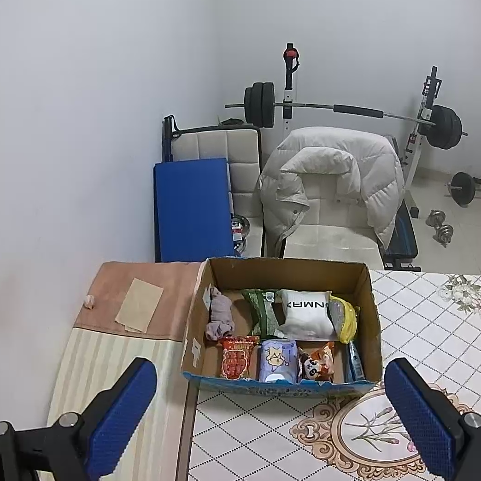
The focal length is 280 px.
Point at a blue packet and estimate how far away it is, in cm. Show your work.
Position in the image: (278, 360)
Opposite edges: (260, 360), (298, 361)
Apparent size = sqrt((298 - 260)^2 + (361 - 360)^2) = 38 px
Physical size ≈ 7.1 cm
Depth = focal length * physical size / apparent size = 280 * 7.1 / 38 = 52.3 cm
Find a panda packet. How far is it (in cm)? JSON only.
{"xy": [318, 363], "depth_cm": 47.4}
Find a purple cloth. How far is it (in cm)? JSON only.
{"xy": [221, 315], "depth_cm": 55.4}
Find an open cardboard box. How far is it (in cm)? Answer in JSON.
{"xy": [290, 271], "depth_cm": 58.1}
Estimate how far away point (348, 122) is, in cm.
180.7
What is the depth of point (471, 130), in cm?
167.6
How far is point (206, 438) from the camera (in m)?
0.451
